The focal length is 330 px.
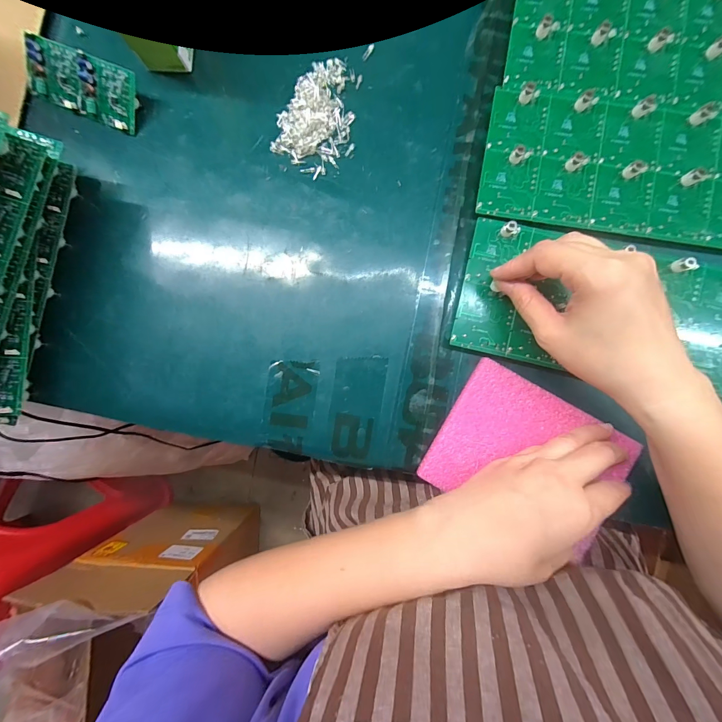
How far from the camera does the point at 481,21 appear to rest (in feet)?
0.93

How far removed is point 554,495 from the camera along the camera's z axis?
204mm

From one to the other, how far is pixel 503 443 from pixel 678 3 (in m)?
0.38

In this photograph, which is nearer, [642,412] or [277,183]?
[642,412]

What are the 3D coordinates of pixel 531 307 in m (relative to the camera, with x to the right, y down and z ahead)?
(0.119, -0.037, 0.231)

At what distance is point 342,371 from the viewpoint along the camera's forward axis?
27.8 cm

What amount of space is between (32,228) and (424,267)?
0.31 m

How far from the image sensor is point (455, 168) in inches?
11.03

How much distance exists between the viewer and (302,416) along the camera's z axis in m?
0.28

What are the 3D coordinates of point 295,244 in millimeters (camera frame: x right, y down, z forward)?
(-56, -100, 284)

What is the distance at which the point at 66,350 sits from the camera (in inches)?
11.11

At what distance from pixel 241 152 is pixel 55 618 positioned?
730mm

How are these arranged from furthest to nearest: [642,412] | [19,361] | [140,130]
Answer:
[140,130] → [19,361] → [642,412]

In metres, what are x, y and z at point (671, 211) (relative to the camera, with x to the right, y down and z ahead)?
(0.250, -0.120, 0.265)

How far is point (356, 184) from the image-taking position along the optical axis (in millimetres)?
283

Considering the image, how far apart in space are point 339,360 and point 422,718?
0.699ft

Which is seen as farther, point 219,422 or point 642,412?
point 219,422

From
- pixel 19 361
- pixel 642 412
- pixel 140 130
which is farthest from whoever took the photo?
pixel 140 130

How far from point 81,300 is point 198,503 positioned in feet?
2.98

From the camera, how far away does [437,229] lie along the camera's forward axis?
0.28 metres

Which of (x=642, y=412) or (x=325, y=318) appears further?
(x=325, y=318)

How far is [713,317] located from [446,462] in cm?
24.1

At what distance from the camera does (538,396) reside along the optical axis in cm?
26.2
